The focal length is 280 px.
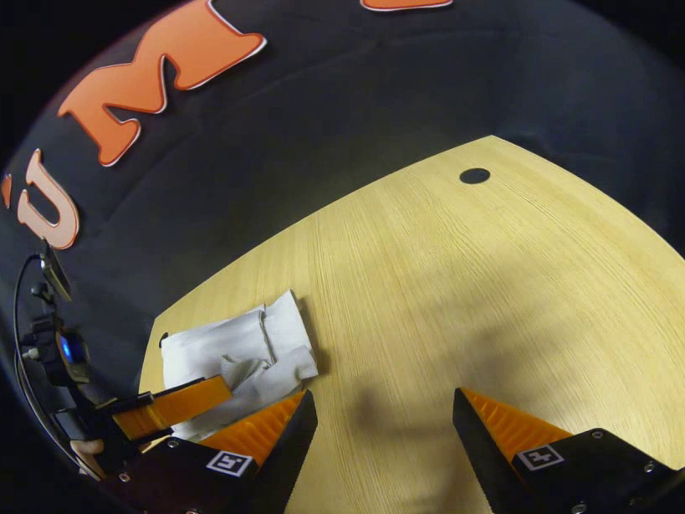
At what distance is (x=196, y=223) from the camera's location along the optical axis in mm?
528

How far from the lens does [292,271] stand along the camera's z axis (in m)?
0.462

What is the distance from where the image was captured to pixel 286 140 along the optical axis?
0.433 m

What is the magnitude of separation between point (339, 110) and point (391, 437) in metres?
0.525

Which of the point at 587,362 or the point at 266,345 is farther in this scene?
the point at 266,345

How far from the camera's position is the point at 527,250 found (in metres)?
0.256

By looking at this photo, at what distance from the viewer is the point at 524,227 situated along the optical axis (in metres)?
0.279

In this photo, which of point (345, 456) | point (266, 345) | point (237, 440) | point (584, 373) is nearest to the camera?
point (237, 440)

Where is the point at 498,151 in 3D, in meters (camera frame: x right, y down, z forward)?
(0.289, -0.242, 0.416)

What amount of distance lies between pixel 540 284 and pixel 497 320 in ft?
0.218

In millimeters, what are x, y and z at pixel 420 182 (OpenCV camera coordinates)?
(137, -158, 458)

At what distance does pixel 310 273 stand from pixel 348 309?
119mm

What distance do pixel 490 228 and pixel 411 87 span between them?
1.045 feet

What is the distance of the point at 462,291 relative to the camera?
0.270 m

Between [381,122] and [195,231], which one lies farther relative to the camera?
[195,231]

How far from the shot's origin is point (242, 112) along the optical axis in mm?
370

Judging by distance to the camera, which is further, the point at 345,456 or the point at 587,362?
the point at 345,456

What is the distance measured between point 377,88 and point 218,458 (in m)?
0.525

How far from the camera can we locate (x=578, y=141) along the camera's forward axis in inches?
12.34

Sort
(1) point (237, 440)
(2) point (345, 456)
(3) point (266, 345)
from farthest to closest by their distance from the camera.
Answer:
(3) point (266, 345) > (2) point (345, 456) > (1) point (237, 440)

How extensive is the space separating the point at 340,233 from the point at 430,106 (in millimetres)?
324

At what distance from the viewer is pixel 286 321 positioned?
34.8cm

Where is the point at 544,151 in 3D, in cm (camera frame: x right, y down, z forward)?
(39.6, -26.2, 39.1)
